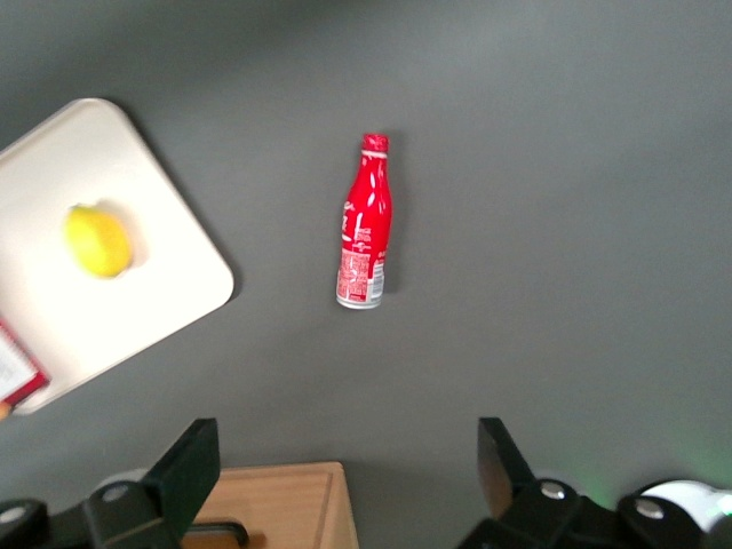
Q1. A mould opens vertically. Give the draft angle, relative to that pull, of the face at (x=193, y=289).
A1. About 90 degrees.

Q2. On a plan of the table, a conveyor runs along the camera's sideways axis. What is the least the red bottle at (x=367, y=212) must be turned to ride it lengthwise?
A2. About 84 degrees.

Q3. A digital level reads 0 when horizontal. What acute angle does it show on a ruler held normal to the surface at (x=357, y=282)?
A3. About 83 degrees.

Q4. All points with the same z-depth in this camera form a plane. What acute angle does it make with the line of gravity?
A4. About 72 degrees.

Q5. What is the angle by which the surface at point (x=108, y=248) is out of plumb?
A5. About 34 degrees.

